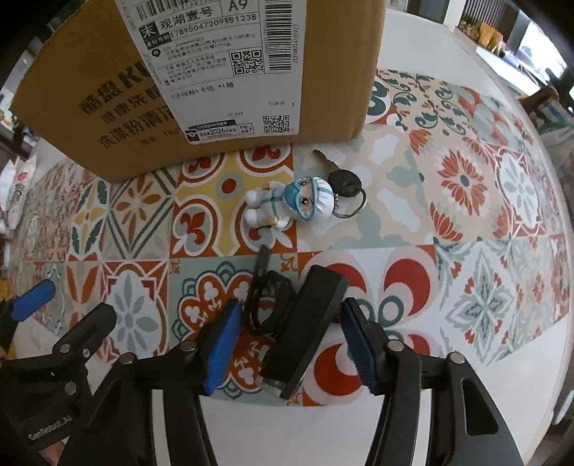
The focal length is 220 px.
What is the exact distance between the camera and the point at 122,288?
0.452ft

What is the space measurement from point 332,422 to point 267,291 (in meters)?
0.10

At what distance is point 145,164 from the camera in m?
0.14

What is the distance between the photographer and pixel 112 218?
152 mm

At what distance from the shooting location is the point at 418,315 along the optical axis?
0.372 feet

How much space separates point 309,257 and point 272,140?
7.9 cm

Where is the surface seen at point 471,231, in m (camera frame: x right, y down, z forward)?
(0.129, -0.011, 0.118)

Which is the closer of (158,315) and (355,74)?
(355,74)

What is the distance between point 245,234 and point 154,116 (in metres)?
0.09

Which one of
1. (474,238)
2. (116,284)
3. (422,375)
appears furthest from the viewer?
(116,284)

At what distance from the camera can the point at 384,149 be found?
5.39 inches

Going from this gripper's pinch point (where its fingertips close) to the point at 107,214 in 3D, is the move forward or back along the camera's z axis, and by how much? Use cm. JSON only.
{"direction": "forward", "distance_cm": 2.5}

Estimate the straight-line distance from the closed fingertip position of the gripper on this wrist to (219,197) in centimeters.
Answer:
8.6

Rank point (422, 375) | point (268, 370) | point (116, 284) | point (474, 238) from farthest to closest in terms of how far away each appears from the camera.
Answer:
point (116, 284), point (474, 238), point (268, 370), point (422, 375)

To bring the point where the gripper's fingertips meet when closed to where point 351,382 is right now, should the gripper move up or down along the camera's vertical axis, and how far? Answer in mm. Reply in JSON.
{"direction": "down", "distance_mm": 44}

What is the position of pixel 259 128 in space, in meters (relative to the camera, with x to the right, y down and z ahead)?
(-0.018, -0.071, 0.119)

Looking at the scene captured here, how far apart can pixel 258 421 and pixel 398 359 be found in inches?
4.07

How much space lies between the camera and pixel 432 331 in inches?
4.34

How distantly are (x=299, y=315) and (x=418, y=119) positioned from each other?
17.8cm

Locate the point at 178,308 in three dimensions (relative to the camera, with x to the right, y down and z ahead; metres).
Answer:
(-0.074, 0.041, 0.130)

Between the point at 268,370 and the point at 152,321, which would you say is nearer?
the point at 268,370

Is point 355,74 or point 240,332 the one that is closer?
point 355,74

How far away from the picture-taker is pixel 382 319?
11.6 cm

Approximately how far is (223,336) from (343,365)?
72 millimetres

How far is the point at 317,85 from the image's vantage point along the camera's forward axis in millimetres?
87

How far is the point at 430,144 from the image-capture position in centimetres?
13.5

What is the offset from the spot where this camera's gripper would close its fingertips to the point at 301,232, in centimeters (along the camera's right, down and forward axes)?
(0.6, -4.5, 0.2)
